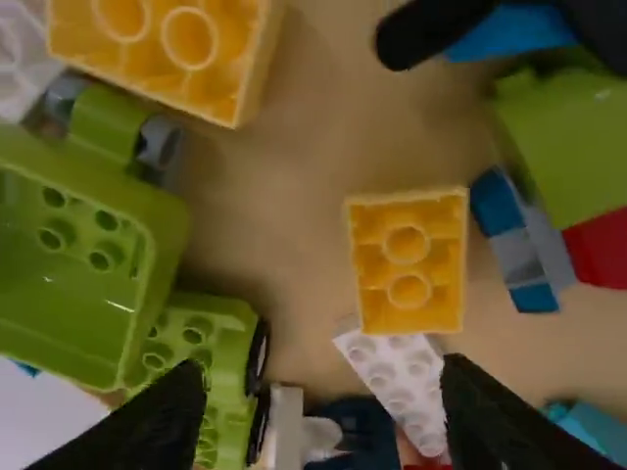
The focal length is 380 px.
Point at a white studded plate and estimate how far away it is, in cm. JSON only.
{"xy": [397, 383], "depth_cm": 15.7}
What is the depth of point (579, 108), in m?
0.089
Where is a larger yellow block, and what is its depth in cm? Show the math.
Pixel: (240, 82)
Edges: (68, 64), (268, 64)
Size in the image = 268 - 68 = 200 px
Physical size ~ 5.0 cm
Distance from the camera = focal length * physical size / size in the image = 380 * 5.0 / 200 = 9.5 cm
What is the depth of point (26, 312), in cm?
12.2
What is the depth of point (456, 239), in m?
0.113
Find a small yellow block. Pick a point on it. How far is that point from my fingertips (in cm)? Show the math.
Where the fingertips would meet: pixel (323, 377), depth ~ 9.5 cm
Small yellow block: pixel (407, 262), depth ~ 11.7 cm
Ahead = object depth - fingertip depth = 11.7 - 9.5 = 2.2 cm
Right of the fingertips ~ 2.5 cm
Down from the fingertips ~ -2.7 cm
Distance = sqrt(ahead**2 + right**2 + down**2) = sqrt(2.2**2 + 2.5**2 + (-2.7)**2) = 4.3 cm
